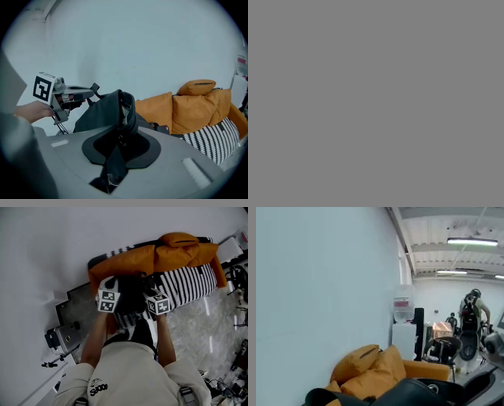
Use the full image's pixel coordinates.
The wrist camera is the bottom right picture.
Input: Estimate the extra distance from the camera to the spot at [418, 275] compared with the spot at [274, 371]. [centimetres]
Output: 695.7
Input: Which sits further from the lens, the spot at [287, 247] or the spot at [256, 229]?
Output: spot at [287, 247]
Input: I want to know how far the spot at [378, 325] is from the camera. [centimetres]
Output: 150.0
Input: Roughly how far is the spot at [279, 391] from the spot at [287, 247] in the actual scene (centimetres)?
Output: 52.9
Input: distance from camera to the spot at [284, 275] (centimetres)?
Output: 44.3
Input: From the spot at [378, 325], how far is the spot at [284, 275] (centimetres)?
Output: 114.5
Input: The spot at [279, 391] is less than 19 cm from camera, true?
Output: no
Input: Determine the distance from the spot at [256, 229] to the spot at [274, 371]. [centimetres]
Output: 47.4
